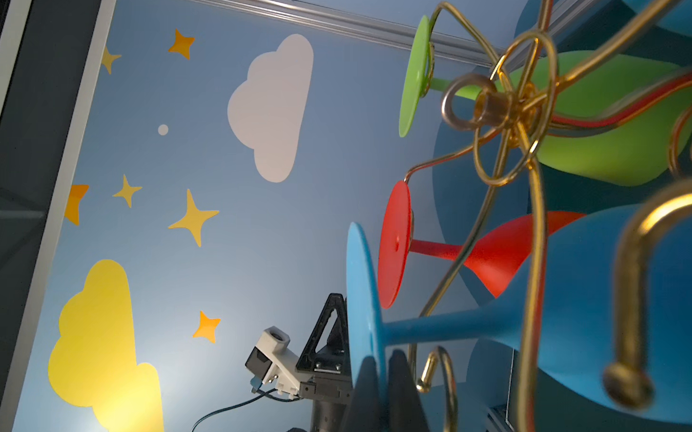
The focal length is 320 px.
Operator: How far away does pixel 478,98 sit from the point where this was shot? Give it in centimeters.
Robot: 11.7 cm
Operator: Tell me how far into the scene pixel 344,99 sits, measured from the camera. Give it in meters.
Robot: 0.713 m
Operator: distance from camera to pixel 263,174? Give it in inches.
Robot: 28.1 in
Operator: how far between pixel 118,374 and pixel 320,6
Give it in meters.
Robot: 0.821 m
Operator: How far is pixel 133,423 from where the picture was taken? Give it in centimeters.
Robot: 71.4 cm
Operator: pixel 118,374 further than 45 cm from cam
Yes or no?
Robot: yes
